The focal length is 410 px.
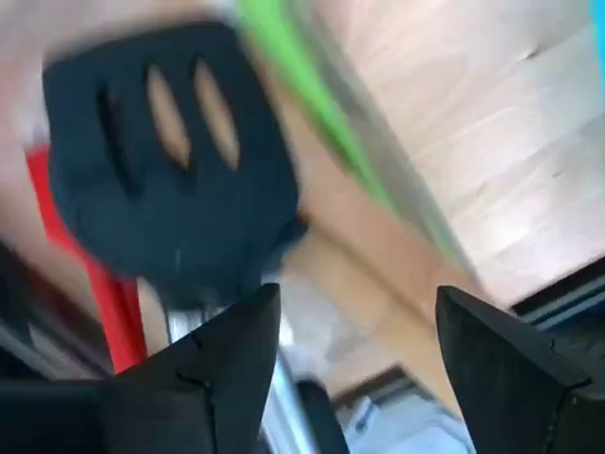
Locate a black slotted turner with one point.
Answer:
[164,164]

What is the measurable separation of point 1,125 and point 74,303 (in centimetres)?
11.2

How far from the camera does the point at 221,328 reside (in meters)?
0.08

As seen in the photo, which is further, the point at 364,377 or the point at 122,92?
the point at 364,377

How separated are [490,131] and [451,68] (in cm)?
4.3

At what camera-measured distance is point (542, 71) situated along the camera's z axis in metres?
0.21

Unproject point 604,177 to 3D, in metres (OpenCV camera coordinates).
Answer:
(0.184, -0.030, 0.240)

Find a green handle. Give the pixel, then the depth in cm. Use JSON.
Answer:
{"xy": [328, 114], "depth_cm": 17.1}

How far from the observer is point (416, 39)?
20.5cm

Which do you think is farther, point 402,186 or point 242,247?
point 402,186

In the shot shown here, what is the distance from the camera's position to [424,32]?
203mm

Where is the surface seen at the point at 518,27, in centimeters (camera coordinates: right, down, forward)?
(11.0, -10.2, 20.3)

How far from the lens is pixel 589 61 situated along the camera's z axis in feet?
0.69

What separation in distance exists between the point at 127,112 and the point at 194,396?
0.11m

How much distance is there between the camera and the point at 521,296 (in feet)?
0.92

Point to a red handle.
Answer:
(101, 284)

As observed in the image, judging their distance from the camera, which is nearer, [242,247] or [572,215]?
[242,247]

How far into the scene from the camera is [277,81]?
0.16m

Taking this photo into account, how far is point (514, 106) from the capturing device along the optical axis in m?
0.22

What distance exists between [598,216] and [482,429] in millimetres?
235
